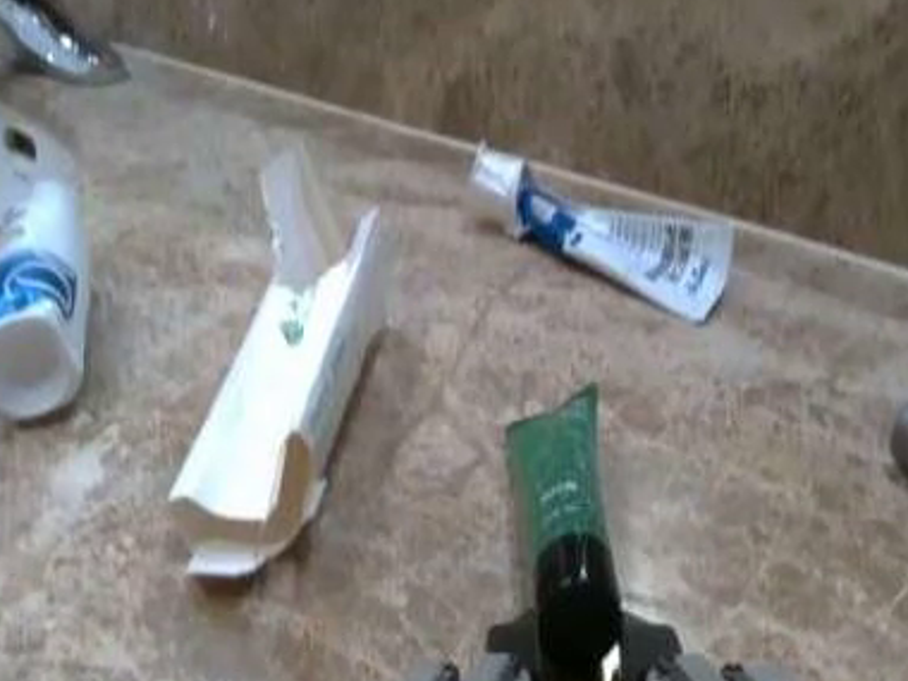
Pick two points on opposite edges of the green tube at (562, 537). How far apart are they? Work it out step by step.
Physical size: about 2.6 cm
Opposite edges: (522, 542), (605, 532)
Size in the image = sqrt((605 - 522)^2 + (542 - 532)^2) = 84 px
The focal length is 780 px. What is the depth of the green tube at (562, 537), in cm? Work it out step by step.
Depth = focal length * physical size / size in the image = 780 * 2.6 / 84 = 24.1 cm
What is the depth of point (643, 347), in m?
0.352
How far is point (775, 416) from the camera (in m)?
0.317
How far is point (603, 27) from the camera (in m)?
0.465
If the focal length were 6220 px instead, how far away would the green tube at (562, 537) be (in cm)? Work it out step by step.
Depth = focal length * physical size / size in the image = 6220 * 2.6 / 84 = 192.5 cm
